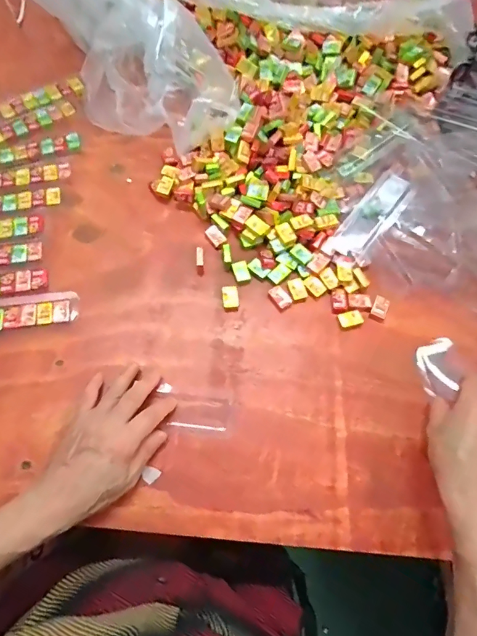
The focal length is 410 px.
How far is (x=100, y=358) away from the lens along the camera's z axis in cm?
42.6

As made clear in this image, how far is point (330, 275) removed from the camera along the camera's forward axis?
472 mm

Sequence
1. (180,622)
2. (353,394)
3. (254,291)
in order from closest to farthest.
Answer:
(180,622), (353,394), (254,291)

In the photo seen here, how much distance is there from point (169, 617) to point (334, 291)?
1.128ft

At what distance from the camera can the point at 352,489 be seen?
389 millimetres

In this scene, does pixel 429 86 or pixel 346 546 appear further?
pixel 429 86

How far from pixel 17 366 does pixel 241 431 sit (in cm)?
24.1

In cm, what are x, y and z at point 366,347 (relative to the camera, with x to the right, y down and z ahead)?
(14.1, 3.2, 44.9)

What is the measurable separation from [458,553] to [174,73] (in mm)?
612

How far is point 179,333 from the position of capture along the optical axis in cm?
44.5

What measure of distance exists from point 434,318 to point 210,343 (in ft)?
0.834

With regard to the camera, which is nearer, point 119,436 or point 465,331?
point 119,436

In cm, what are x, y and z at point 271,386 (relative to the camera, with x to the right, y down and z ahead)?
(3.4, 7.1, 42.6)

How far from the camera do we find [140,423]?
0.376 metres

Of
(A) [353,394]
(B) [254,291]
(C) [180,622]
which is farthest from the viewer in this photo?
(B) [254,291]

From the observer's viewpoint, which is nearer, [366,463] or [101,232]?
[366,463]

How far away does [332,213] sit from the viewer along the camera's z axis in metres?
0.491

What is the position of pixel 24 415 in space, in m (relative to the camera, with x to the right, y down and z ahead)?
(-0.211, 0.097, 0.404)

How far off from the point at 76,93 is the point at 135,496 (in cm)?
53.6

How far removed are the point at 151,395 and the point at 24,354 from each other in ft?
0.470

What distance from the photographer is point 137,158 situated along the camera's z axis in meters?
0.542

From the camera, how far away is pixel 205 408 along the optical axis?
0.414 m

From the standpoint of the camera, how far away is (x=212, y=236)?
494 millimetres
